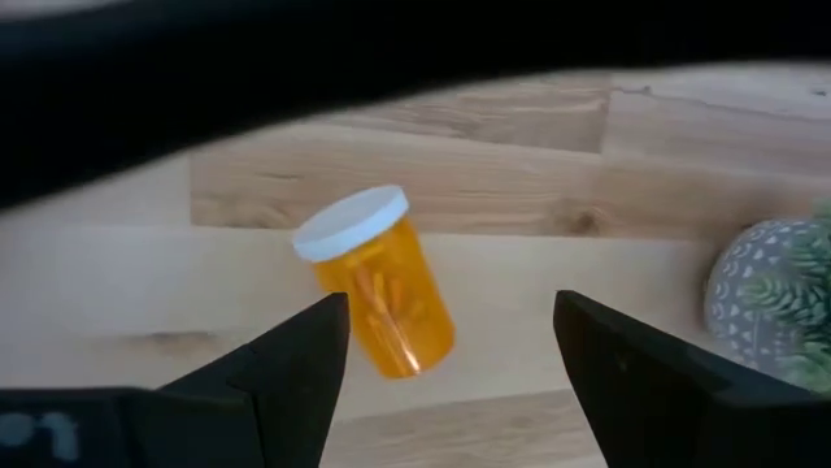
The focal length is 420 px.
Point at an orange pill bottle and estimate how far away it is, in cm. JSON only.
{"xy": [356, 239], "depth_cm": 14.3}
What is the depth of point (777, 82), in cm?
23.5
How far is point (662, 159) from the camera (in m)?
0.222
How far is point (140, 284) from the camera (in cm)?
16.1
